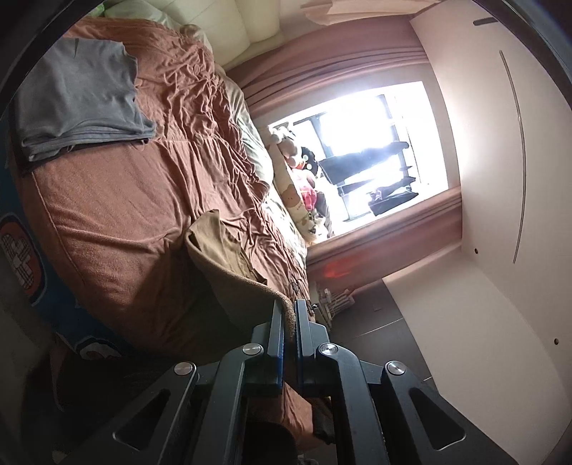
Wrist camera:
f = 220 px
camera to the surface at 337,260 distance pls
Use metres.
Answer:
The surface at 337,260 sits about 2.295 m away.
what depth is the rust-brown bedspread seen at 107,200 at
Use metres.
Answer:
The depth is 0.265 m.
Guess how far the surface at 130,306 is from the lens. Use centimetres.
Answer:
Approximately 25.9 cm.
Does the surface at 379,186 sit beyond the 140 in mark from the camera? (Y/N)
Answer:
N.
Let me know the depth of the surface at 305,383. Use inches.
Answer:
It's 2.8 in away.
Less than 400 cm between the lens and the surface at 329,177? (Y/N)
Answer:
Y.
